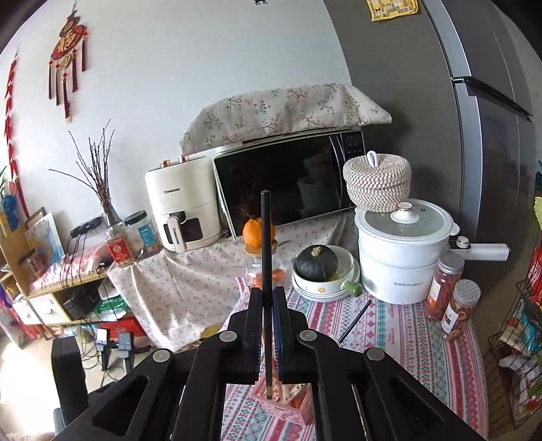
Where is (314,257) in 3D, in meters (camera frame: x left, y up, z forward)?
(-0.099, -0.084, 0.487)

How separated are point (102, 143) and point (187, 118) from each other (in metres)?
0.422

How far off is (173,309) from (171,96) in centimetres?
85.8

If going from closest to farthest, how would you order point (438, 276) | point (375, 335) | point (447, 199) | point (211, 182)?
point (438, 276) → point (375, 335) → point (447, 199) → point (211, 182)

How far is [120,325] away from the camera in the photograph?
75.3 cm

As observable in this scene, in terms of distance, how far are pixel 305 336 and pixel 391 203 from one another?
0.441m

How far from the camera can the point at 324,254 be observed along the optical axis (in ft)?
1.603

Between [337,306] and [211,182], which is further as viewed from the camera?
[211,182]

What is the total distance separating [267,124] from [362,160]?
0.254 meters

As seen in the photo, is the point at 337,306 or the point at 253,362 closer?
the point at 253,362

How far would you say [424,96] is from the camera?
439 millimetres

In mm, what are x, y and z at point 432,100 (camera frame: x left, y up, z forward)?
(-452, 350, 419)

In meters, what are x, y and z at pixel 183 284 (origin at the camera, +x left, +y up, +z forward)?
(0.312, -0.224, 0.705)

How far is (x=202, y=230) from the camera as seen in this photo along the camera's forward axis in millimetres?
681

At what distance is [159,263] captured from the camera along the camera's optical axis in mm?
673

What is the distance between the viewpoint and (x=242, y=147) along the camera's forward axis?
56.4 cm

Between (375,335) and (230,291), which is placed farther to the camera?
(230,291)

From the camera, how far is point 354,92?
1.686 ft

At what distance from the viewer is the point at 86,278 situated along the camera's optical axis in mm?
649

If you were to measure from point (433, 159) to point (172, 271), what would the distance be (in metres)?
0.928

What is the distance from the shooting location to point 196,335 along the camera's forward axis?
651 mm

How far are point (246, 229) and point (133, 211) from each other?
2.226ft

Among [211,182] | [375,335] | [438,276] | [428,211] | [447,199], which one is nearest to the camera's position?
[438,276]
